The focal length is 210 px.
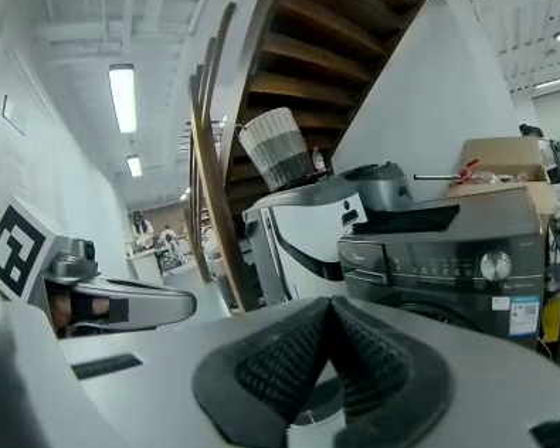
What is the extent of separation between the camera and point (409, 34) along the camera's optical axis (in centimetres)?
121.4

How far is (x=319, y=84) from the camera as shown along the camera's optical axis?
156.5 centimetres

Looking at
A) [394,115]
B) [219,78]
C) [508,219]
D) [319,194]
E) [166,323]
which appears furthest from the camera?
[219,78]

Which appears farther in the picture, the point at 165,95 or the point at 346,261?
the point at 165,95

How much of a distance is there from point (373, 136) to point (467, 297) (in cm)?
186.9

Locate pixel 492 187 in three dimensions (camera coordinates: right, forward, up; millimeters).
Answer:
(1041, 721, 151)

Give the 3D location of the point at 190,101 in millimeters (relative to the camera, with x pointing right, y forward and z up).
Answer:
(-864, 1776, 1072)

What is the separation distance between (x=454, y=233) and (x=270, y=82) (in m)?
1.468

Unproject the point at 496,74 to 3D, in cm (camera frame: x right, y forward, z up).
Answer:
(200.7, 105.8, 141.8)

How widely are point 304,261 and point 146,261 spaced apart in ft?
12.991

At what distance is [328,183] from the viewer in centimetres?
109.3

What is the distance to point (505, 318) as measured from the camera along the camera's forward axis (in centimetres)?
30.7

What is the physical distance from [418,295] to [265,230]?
891 millimetres

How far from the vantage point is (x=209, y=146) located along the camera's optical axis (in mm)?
1849

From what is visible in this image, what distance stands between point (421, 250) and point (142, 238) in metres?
5.417

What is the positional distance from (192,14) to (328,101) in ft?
4.401

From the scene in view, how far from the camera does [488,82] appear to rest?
969 millimetres

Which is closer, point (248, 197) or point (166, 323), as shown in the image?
point (166, 323)

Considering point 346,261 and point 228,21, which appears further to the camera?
point 228,21

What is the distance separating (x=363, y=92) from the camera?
5.718 ft

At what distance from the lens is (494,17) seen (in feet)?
3.179

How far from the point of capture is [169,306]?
16.5cm

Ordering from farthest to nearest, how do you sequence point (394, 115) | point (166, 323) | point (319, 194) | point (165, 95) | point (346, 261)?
point (165, 95) → point (394, 115) → point (319, 194) → point (346, 261) → point (166, 323)
